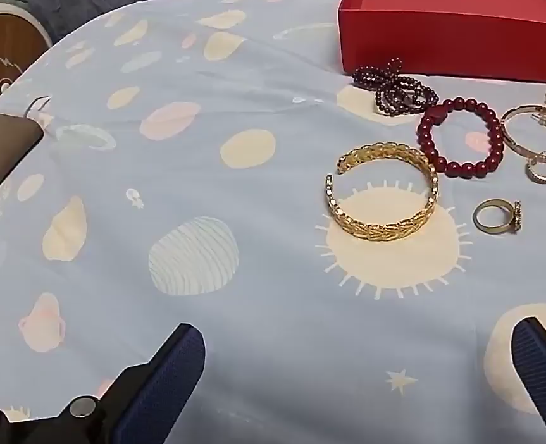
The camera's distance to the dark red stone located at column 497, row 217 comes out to 16.2 cm.
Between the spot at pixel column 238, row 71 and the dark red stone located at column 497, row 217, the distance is 22.3 cm.
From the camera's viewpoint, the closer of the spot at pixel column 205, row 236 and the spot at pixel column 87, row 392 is the spot at pixel column 87, row 392.
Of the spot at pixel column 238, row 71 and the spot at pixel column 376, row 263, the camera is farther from the spot at pixel column 238, row 71.
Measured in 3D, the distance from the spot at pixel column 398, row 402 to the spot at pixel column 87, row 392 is 13.7 cm.
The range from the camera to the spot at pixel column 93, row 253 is 20.6 cm.
